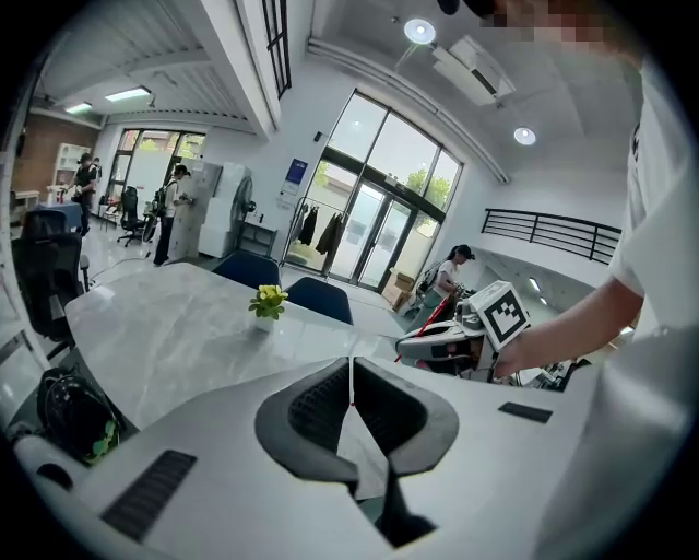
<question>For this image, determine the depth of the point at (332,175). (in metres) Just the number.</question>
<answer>3.616</answer>
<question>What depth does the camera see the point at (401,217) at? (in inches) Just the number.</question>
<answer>175.6</answer>
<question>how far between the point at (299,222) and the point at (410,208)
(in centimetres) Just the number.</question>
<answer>309.6</answer>
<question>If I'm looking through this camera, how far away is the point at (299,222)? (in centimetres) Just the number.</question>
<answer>342.9</answer>
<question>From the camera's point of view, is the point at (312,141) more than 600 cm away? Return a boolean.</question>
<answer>false</answer>
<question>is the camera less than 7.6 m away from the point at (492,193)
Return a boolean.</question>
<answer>true</answer>
